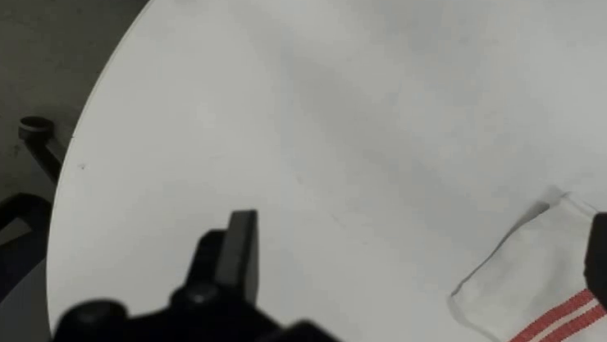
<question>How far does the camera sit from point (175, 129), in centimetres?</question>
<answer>around 49.5 centimetres</answer>
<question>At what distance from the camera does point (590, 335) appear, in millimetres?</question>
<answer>around 512 millimetres</answer>
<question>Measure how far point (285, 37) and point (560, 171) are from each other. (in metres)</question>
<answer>around 0.244 metres</answer>
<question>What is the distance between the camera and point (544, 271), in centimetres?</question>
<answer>around 50.0 centimetres</answer>
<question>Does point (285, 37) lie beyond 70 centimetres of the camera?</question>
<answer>no</answer>
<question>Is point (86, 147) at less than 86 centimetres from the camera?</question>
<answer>yes</answer>
